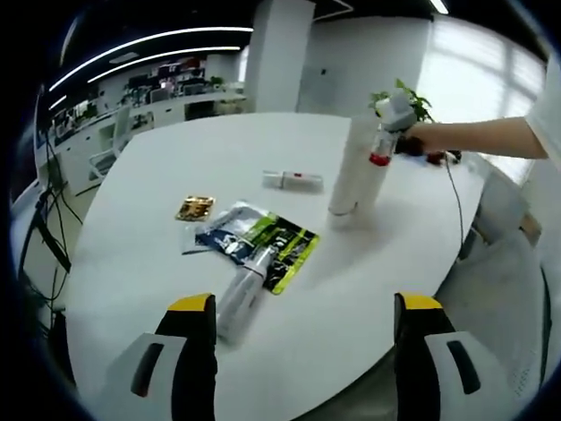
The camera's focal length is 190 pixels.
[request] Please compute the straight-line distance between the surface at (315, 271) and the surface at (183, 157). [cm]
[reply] roughly 48 cm
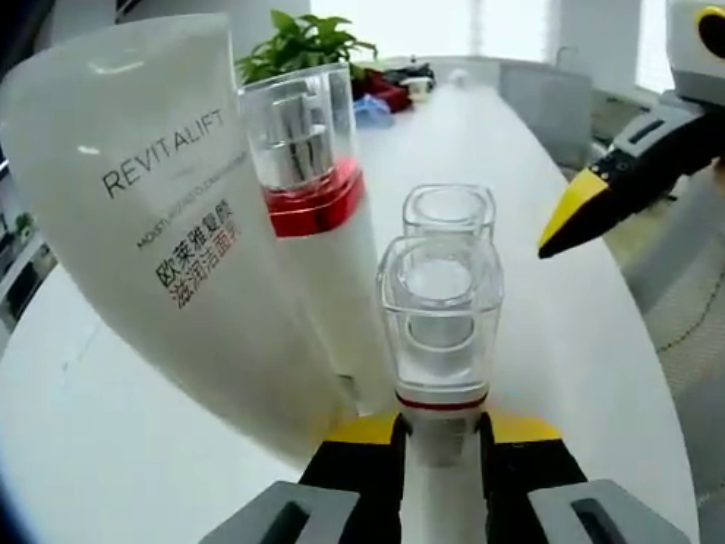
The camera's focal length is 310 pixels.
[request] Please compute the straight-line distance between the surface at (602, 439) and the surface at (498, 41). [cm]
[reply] roughly 226 cm
